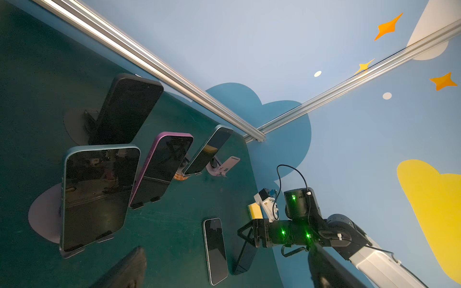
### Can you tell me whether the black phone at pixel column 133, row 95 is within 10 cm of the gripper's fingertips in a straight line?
No

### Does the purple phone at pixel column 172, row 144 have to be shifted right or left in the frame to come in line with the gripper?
right

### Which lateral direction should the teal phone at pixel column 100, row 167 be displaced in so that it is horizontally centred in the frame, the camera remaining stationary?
right

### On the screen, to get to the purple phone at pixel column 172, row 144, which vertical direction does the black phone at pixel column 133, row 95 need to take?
down

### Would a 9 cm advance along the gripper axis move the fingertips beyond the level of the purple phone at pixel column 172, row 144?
No

